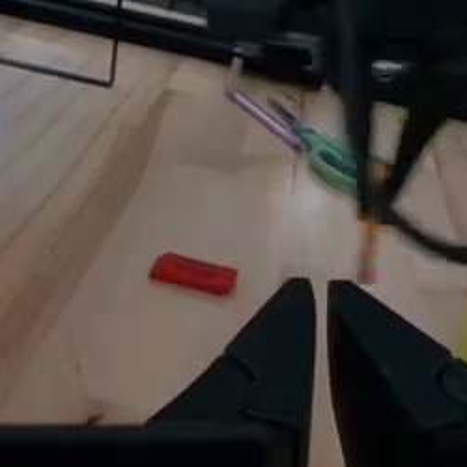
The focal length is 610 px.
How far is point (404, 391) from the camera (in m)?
0.067
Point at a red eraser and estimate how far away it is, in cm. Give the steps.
Position in the image: (178, 269)
Edges: (153, 264), (234, 283)
Size in the image = √((234 − 153)² + (283 − 264)²) = 83 px
True size ≈ 5.1 cm
Distance from the camera = focal length × true size ÷ size in the image = 610 × 5.1 ÷ 83 = 37.5 cm
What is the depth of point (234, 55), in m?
0.741
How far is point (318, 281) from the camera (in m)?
0.401
